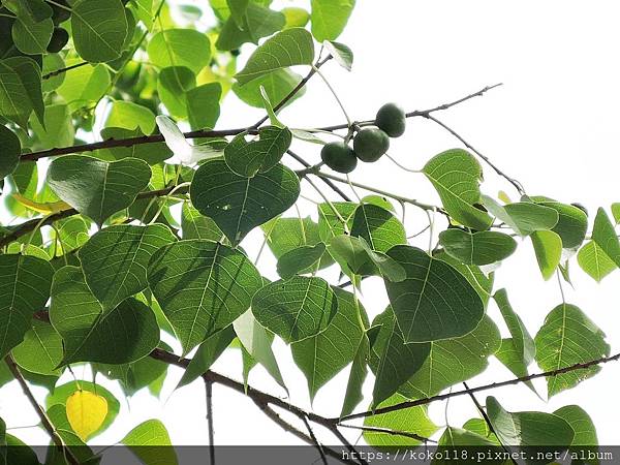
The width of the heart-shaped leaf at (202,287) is 2 inches.
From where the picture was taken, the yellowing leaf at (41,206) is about 26 inches away.
